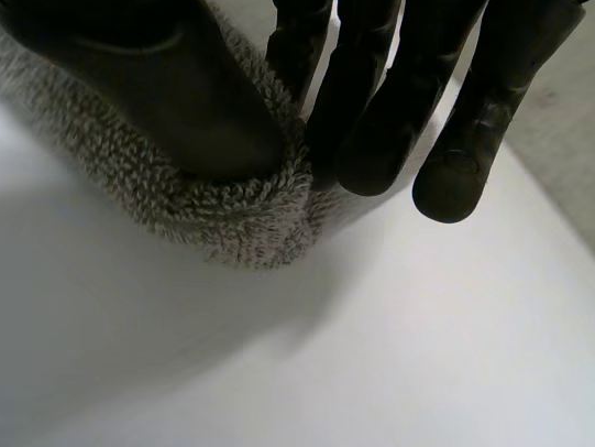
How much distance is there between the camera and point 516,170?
20.19 inches

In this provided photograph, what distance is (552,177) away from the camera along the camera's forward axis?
553mm

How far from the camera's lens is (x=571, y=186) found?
0.543 meters

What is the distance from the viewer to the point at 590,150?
20.59 inches

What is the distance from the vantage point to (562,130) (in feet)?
1.757

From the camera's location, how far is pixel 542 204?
495 millimetres

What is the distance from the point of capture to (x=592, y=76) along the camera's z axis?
1.658 ft

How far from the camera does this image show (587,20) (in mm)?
496

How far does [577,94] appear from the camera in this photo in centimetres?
51.7
